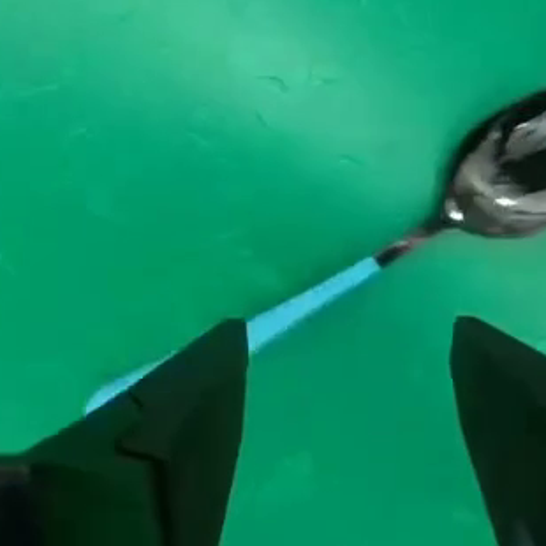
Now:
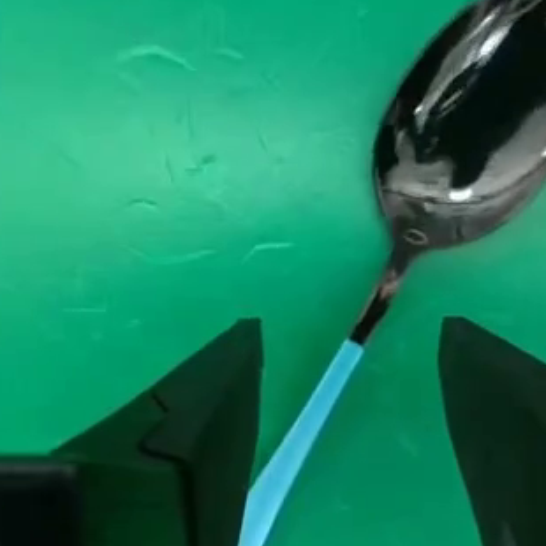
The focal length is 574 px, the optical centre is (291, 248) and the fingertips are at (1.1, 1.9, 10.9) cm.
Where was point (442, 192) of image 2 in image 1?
[493, 194]
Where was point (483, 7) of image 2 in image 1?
out of view
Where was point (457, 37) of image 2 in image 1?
out of view
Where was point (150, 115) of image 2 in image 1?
[311, 24]
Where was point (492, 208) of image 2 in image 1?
[523, 222]
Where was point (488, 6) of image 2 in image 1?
out of view
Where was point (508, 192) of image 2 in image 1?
[541, 216]
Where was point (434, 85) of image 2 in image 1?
[539, 117]
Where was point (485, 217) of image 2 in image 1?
[514, 226]
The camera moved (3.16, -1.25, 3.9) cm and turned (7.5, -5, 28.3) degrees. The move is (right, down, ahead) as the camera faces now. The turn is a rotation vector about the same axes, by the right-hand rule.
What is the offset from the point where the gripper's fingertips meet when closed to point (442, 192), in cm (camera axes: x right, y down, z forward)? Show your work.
Same point in image 1: (493, 194)
Lens distortion: small
With the camera's turn undone = (493, 194) rotated by (-7.5, 5, -28.3) degrees = (513, 163)
Shift in x = 513 - 442 = 71 px
Pixels from centre = 513 - 291 = 222 px
Depth = (focal length × move right - pixels from centre × move ahead) / shift = (574 × 3.16 - 222 × 3.9) / 71 = (1813.84 - 865.8) / 71 = 948.04 / 71 = 13.4 cm
Right of the camera = (x - centre x) × depth / focal length = (442 - 291) × 13.4 / 574 = 3.5 cm
Down from the camera = (y - centre y) × depth / focal length = (192 - 248) × 13.4 / 574 = -1.3 cm
Offset = (right, down, depth) - fingertips = (3.5, -1.3, 13.4) - (1.1, 1.9, 10.9) = (2.4, -3.2, 2.5) cm
Would the fingertips close on that exact spot? no
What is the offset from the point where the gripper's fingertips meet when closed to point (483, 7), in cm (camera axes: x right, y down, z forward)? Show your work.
Same point in image 1: out of view, so can't triangulate
Estimated depth ≈ 14.0 cm
Right of the camera = (x - centre x) × depth / focal length = (483 - 291) × 14.0 / 574 = 4.7 cm
Down from the camera = (y - centre y) × depth / focal length = (7 - 248) × 14.0 / 574 = -5.9 cm
Offset = (right, down, depth) - fingertips = (4.7, -5.9, 14.0) - (1.1, 1.9, 10.9) = (3.6, -7.8, 3.1) cm
Would the fingertips close on that exact spot? no
